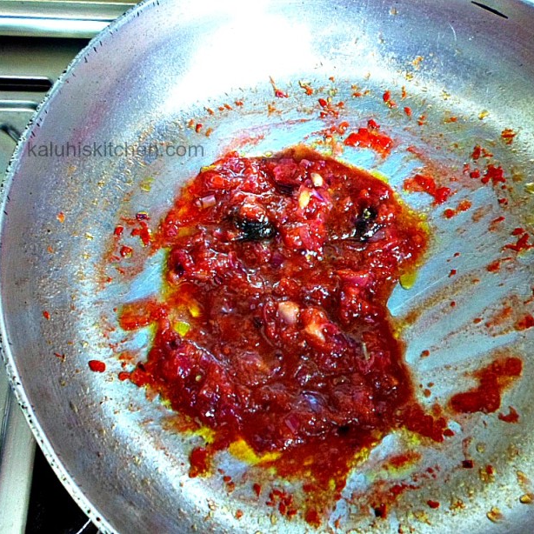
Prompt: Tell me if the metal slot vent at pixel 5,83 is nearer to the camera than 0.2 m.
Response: no

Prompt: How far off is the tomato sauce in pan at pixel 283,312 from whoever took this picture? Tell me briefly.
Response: 0.302 m from the camera.

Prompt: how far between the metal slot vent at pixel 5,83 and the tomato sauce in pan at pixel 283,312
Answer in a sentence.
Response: I'd say 0.173 m.

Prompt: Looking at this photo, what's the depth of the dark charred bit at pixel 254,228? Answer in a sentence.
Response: Its depth is about 0.324 m.

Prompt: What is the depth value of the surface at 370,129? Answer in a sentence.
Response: Its depth is about 0.355 m.

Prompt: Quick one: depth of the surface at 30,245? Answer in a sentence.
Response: That's 0.304 m.

